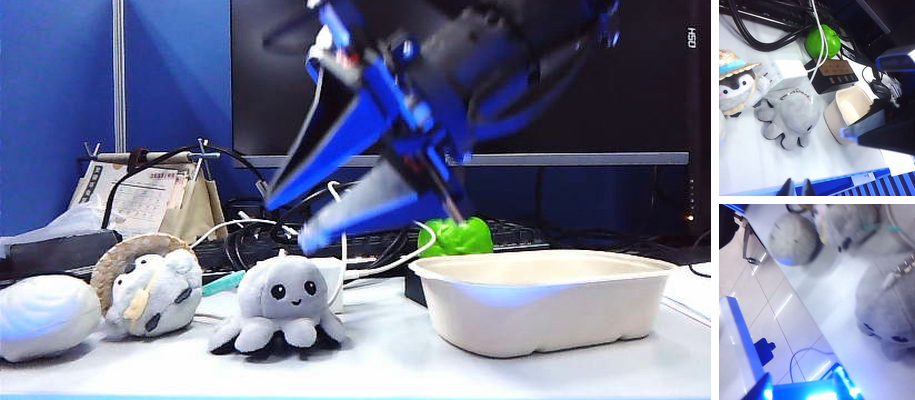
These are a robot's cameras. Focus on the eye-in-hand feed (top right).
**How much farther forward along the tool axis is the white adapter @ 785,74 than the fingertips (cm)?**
21.7

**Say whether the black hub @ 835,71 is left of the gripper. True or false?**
False

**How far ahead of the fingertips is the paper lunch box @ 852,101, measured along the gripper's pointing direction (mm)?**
386

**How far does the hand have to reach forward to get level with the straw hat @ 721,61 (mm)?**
129

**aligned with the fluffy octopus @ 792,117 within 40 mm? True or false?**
False

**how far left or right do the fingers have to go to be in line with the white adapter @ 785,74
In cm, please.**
4.1 left

